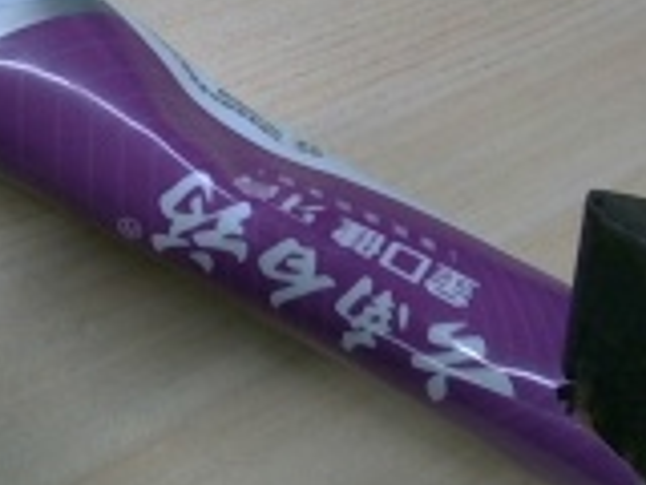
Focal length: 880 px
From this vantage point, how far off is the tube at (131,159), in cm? about 11.3 cm
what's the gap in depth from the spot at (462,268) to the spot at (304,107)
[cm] about 3.0 cm
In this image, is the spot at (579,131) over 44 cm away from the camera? no
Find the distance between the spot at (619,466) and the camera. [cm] about 13.4 cm
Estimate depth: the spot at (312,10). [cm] about 16.6 cm
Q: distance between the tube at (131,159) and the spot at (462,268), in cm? about 4.9 cm
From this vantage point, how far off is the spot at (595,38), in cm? about 19.8 cm
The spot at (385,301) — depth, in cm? about 12.1 cm
